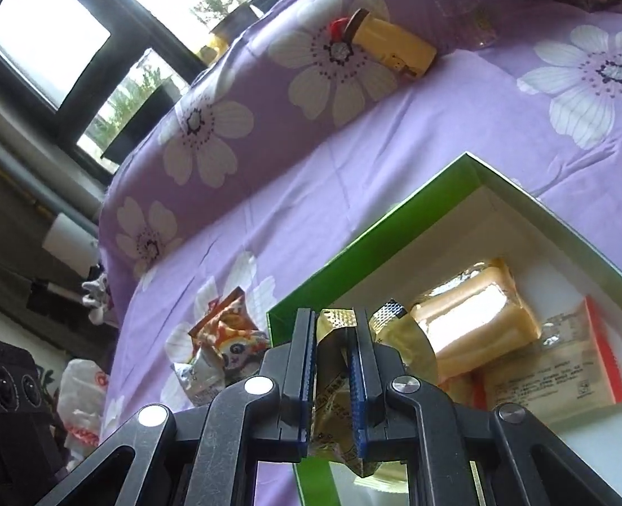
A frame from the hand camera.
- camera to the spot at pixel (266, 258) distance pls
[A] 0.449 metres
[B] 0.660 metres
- [A]
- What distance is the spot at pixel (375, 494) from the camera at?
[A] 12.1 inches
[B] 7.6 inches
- [B]
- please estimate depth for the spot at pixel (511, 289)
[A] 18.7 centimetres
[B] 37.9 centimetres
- [A]
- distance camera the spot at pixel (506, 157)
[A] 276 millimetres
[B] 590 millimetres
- [A]
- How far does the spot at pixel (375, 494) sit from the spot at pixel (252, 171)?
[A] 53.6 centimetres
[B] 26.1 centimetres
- [A]
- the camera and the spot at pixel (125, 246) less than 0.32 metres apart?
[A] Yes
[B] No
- [B]
